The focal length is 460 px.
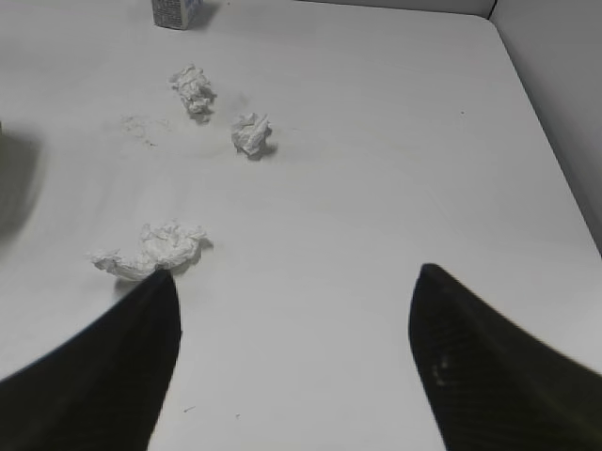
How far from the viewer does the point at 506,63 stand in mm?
573

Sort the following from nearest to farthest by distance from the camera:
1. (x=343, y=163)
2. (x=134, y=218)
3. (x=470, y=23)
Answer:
(x=134, y=218) → (x=343, y=163) → (x=470, y=23)

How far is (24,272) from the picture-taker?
1.124 feet

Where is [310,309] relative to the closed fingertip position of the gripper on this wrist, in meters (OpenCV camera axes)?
(0.007, 0.050, 0.221)

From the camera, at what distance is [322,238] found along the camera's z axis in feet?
1.26

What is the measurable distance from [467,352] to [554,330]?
31.0 centimetres

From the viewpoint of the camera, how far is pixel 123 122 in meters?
0.45

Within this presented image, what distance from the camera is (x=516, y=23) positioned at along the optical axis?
1.922 ft

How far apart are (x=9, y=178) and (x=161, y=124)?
137 mm

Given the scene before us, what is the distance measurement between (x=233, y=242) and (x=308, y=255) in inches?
2.40

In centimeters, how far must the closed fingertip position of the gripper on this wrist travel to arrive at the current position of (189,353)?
22.0

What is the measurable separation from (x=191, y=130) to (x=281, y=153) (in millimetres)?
92

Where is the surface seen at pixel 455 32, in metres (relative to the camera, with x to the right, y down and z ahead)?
(0.200, -0.231, 0.610)

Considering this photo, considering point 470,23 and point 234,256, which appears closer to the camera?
point 234,256

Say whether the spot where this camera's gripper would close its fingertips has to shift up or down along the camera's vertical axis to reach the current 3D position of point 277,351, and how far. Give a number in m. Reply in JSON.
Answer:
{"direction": "down", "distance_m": 0.074}

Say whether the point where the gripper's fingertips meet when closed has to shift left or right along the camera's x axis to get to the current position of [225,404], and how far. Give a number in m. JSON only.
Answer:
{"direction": "left", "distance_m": 0.048}

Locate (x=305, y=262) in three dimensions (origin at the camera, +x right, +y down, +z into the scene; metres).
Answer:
(0.002, 0.043, 0.367)

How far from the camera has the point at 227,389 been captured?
0.30 m

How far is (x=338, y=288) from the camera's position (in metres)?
0.35

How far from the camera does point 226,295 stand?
1.128 ft

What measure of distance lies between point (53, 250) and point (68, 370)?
12.61 inches

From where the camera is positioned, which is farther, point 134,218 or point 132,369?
point 134,218

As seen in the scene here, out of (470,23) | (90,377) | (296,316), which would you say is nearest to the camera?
(90,377)

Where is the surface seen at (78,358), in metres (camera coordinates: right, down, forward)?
(-0.038, 0.025, 0.078)

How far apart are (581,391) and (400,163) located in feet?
1.28

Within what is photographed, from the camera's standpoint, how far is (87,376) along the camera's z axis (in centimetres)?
7.3

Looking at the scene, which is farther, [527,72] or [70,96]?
[527,72]
